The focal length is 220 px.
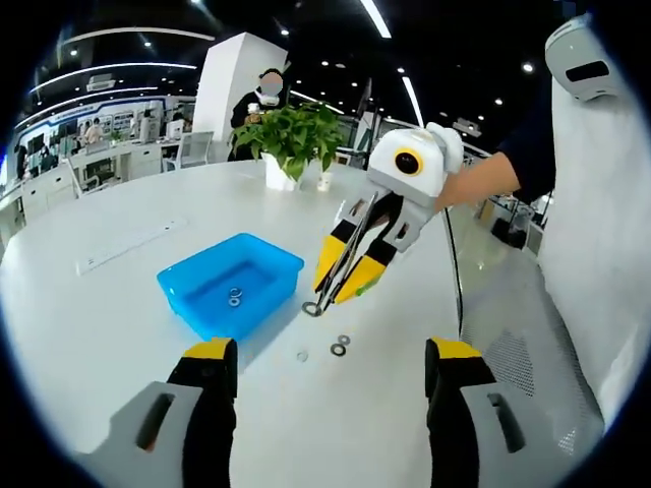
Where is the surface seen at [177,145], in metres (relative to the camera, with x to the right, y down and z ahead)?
(-1.916, -1.246, 1.988)

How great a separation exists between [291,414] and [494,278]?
404mm

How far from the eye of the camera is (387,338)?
0.867ft

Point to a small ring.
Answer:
(311,309)

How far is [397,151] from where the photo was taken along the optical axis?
0.564 feet

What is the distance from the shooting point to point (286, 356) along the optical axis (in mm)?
213

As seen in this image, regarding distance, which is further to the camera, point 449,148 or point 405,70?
point 405,70

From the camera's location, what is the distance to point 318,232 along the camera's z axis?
1.654ft

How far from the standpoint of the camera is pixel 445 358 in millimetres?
77

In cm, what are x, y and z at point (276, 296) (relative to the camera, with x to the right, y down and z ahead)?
(-6.7, 6.4, 25.7)

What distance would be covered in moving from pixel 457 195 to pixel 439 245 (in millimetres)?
393

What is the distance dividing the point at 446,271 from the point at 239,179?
804mm

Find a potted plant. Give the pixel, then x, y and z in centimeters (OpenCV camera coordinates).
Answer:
(290,138), at (-12.3, -33.1, 60.5)

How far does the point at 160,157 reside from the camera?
1.740 meters

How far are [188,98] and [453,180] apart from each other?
5912mm

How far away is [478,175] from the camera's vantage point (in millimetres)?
250

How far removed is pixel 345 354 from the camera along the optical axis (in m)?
0.231

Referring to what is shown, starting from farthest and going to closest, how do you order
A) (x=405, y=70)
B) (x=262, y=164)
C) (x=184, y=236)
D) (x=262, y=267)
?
(x=405, y=70), (x=262, y=164), (x=184, y=236), (x=262, y=267)

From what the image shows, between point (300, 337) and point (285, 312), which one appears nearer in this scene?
point (300, 337)
